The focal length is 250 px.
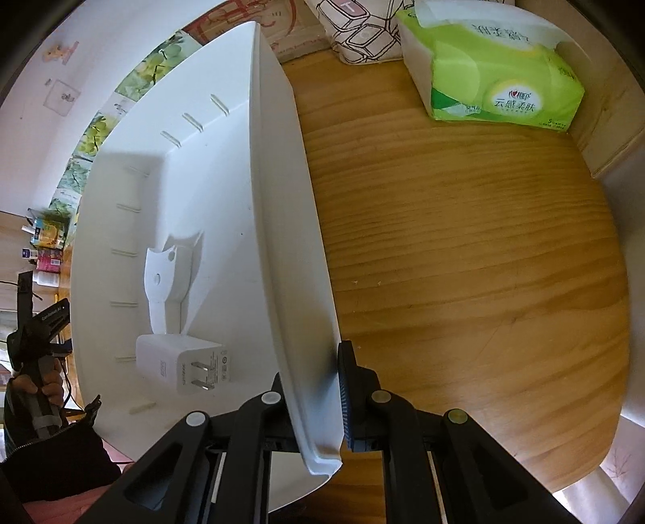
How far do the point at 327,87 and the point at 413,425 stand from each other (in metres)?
0.562

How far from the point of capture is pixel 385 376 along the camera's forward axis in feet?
1.072

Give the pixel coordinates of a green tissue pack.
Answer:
(496, 73)

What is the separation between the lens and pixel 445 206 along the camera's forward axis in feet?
1.056

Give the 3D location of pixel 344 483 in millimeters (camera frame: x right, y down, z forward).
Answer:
(30, 333, 317)

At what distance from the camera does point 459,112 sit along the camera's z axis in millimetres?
288

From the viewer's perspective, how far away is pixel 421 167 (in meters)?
0.336

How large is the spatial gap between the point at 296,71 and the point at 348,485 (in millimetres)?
855

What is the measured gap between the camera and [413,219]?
0.335m

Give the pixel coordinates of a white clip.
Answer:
[165, 282]

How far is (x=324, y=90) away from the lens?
403 millimetres

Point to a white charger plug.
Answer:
(181,363)

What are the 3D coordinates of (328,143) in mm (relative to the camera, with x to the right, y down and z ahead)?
(5, -242, 386)

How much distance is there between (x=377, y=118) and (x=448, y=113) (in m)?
0.128

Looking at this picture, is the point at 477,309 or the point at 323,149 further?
the point at 323,149

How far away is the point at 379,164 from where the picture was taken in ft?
1.169

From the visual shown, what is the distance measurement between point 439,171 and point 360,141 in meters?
0.141

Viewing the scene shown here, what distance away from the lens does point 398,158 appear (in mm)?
348

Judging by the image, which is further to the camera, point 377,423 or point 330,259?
point 330,259

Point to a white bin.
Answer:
(282, 202)
